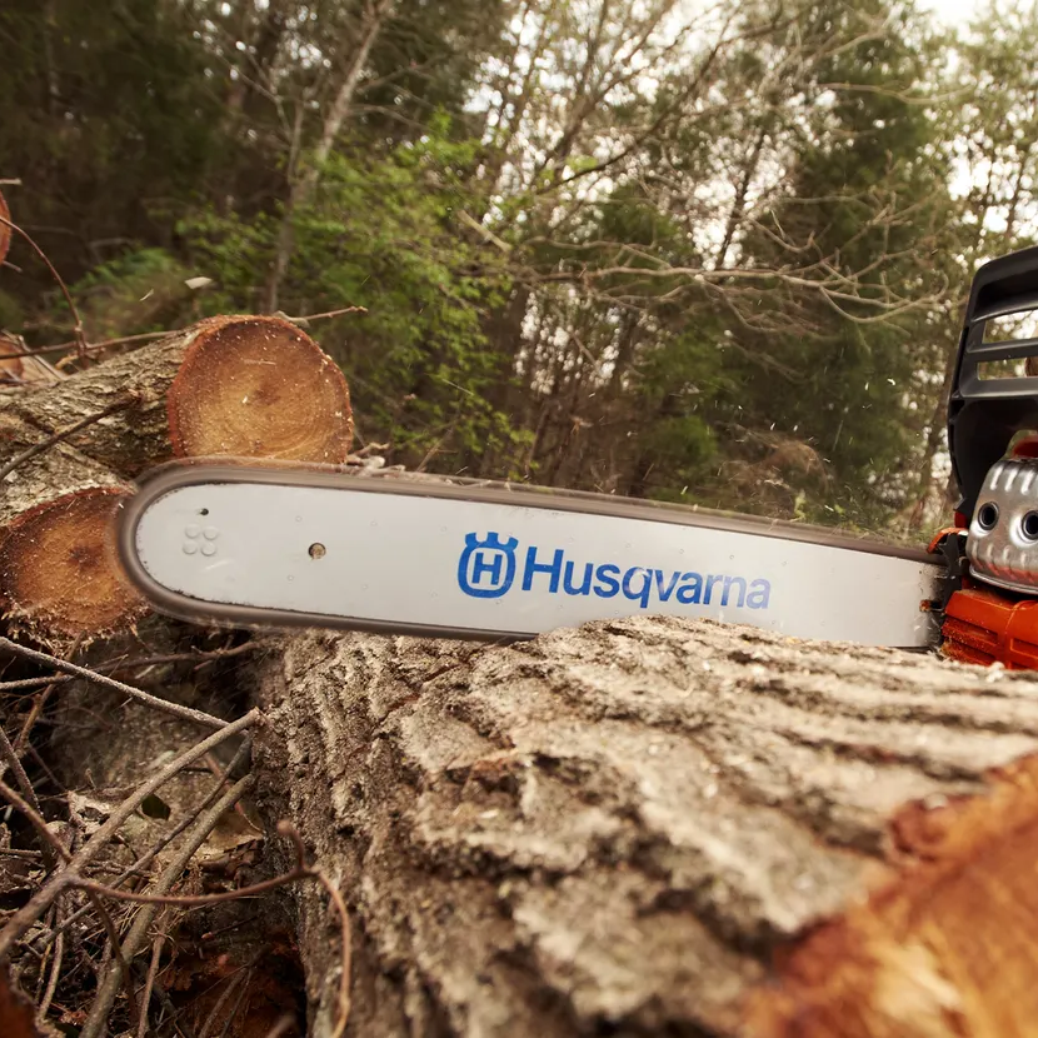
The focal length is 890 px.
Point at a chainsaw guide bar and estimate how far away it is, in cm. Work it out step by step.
Location: (499, 559)
Edge pixels: (125, 534), (934, 590)
Span in the image = sqrt((934 - 125)**2 + (590 - 534)**2) = 811 px
Real span ~ 49.4 cm
Depth = focal length * real span / span in the image = 890 * 49.4 / 811 = 54.2 cm
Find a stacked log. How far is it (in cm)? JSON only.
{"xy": [101, 460], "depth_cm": 89.7}
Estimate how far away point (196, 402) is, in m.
0.836
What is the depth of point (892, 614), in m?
0.645
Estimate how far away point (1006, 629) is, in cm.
58.3
